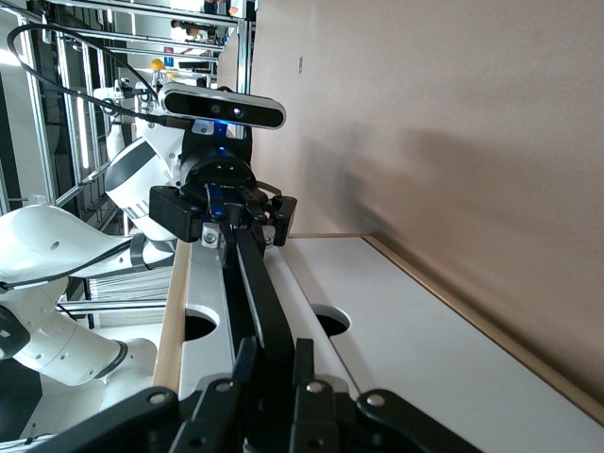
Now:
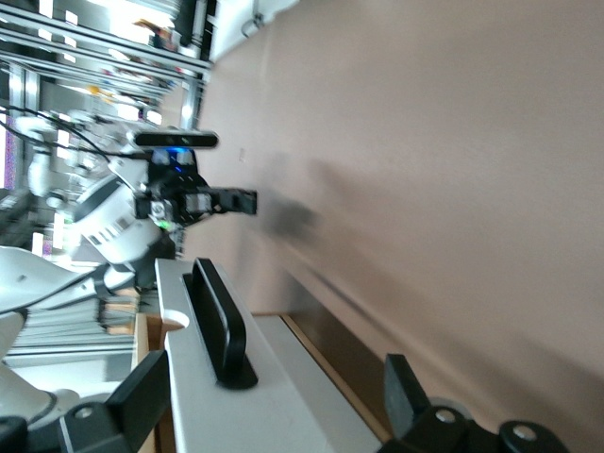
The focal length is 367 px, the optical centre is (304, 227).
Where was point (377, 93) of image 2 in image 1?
out of view
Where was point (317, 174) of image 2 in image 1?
[406, 23]
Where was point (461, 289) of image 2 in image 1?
out of view
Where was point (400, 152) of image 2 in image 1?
out of view
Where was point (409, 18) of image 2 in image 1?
out of view
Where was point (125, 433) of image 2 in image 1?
on the gripper
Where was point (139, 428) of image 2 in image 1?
on the gripper
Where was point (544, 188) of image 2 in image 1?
out of view
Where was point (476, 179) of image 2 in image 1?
out of view
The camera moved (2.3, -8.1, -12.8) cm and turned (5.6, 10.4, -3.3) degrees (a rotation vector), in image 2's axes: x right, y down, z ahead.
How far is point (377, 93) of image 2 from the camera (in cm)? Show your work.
Same point in image 1: out of view, so can't triangulate
Estimated depth ≈ 38.4 cm
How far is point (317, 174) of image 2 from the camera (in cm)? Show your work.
Same point in image 1: (406, 23)
Lens distortion: small
With the camera's turn undone = (406, 23) rotated by (-5.6, -10.4, 3.3) degrees = (344, 77)
Shift in y = 77 - 174 = -97 px
Pixels from centre = 77 - 227 = -150 px
Depth = (focal length × move down - pixels from centre × move ahead) / shift = (367 × (-8.1) - (-150) × (-12.8)) / (-97) = (-2972.7 - 1920) / (-97) = -4892.7 / (-97) = 50.4 cm
